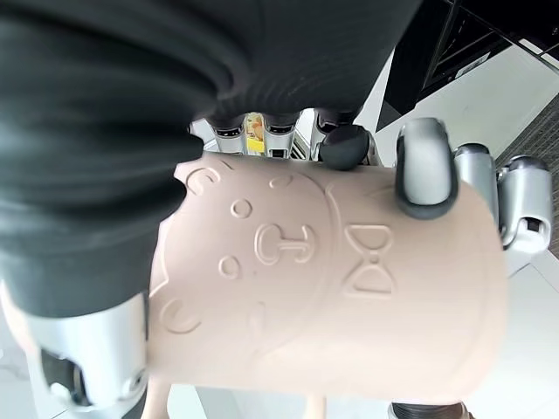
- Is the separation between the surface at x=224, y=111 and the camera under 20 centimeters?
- yes
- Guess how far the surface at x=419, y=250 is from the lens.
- 8.5 centimeters
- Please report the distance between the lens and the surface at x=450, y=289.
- 8.2 centimeters
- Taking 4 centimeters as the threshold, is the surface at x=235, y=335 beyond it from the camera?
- yes
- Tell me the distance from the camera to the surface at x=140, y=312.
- 7.2 centimeters
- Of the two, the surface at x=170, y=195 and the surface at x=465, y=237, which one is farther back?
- the surface at x=465, y=237
